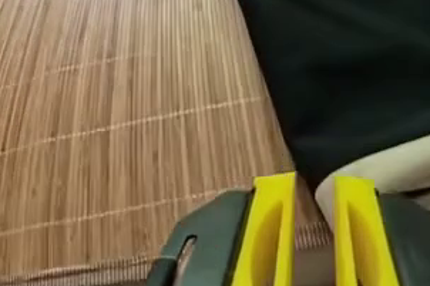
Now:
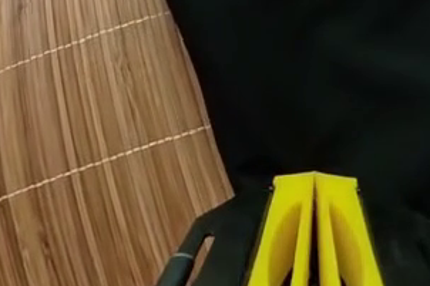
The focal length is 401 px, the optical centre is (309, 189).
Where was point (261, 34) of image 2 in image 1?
out of view
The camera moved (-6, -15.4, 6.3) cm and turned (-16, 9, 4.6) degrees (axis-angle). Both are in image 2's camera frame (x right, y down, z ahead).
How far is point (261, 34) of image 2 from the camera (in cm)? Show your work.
Match in image 1: out of view, so can't triangulate
Depth ≈ 16.9 cm
